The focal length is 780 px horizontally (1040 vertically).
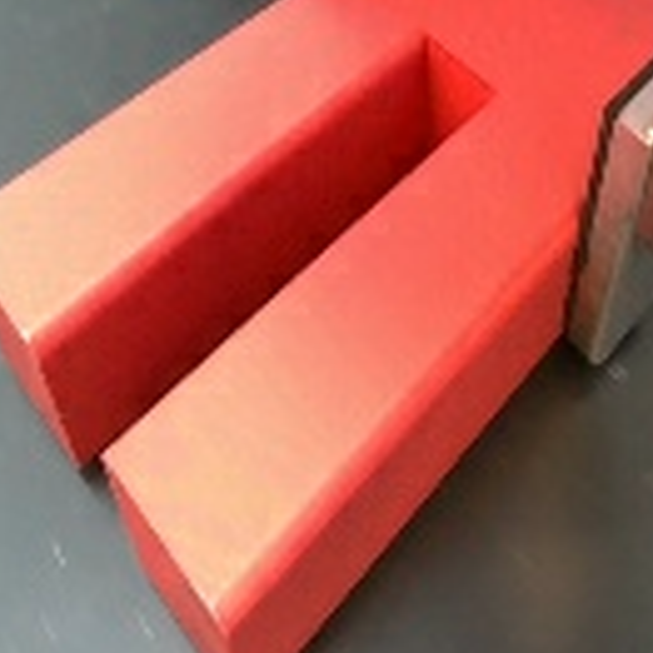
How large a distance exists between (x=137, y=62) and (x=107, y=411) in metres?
0.067

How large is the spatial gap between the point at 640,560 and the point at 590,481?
0.012m

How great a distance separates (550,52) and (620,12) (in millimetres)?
19

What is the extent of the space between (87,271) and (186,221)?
0.016 metres

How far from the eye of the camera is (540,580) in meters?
0.115

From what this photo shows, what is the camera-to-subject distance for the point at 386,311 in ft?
0.380

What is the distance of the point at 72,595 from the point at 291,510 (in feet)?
0.123

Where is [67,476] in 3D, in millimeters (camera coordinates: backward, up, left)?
(-126, -17, 40)

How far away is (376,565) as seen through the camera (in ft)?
0.385

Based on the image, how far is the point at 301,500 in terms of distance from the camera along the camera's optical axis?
0.333ft

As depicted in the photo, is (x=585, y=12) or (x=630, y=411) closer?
(x=630, y=411)

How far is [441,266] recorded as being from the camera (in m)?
0.120

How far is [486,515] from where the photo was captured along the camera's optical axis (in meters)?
0.120

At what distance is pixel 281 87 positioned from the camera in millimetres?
140

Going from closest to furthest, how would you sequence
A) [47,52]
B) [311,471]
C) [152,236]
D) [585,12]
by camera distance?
[311,471] → [152,236] → [585,12] → [47,52]

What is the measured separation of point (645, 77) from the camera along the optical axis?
0.363 feet

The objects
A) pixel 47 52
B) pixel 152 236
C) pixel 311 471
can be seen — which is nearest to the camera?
pixel 311 471

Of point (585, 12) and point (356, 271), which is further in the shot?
point (585, 12)

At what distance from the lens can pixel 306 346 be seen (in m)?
0.113

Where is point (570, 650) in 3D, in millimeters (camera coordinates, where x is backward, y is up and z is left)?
(-110, -35, -35)

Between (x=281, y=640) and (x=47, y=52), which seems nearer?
(x=281, y=640)

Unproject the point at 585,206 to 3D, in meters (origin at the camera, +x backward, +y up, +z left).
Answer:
(-0.122, 0.014, -0.042)
